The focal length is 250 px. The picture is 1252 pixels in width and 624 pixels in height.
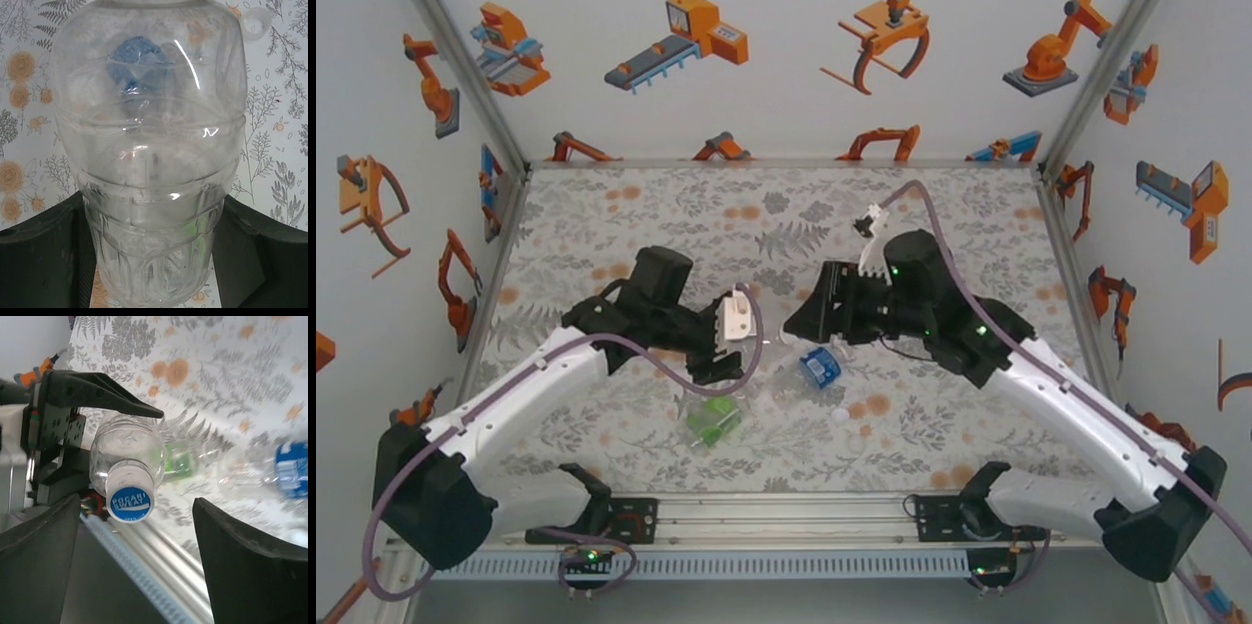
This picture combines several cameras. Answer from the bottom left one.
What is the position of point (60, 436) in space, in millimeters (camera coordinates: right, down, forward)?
(-83, -29, 219)

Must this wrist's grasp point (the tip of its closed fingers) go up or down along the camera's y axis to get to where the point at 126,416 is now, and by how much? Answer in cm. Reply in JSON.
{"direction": "up", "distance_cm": 6.7}

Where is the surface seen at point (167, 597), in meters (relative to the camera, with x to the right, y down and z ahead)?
(0.023, 0.226, 0.448)

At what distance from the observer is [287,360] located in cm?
33.0

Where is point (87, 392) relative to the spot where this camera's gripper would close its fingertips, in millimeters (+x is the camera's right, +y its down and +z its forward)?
(-42, -79, 45)

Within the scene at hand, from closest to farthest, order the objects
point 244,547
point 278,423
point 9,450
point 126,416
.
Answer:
1. point 244,547
2. point 9,450
3. point 126,416
4. point 278,423

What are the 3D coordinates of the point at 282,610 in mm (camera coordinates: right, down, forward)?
(32, 35, 64)

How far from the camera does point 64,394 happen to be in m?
0.175

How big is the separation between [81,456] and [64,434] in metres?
0.038

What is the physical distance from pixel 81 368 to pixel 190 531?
46.2 cm

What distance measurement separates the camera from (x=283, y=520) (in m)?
0.334

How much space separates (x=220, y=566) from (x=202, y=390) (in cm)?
35.0

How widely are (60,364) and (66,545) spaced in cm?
70.6

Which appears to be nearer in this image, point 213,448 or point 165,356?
point 213,448

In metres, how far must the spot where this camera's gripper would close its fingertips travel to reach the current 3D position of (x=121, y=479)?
0.015

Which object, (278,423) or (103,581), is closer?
(278,423)

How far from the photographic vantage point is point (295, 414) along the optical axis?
325 mm

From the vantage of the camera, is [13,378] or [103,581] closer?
[103,581]

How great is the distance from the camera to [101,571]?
0.558m

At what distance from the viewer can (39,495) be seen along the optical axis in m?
0.203

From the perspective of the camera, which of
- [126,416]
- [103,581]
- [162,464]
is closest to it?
[162,464]

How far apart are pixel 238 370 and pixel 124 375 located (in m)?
0.238

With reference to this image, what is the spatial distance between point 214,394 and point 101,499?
312mm

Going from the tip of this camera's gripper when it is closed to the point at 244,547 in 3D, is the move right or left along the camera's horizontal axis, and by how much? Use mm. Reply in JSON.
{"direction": "right", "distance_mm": 38}

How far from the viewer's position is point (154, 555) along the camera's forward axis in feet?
1.527

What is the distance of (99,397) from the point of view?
0.677ft

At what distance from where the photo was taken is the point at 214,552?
4.30 inches
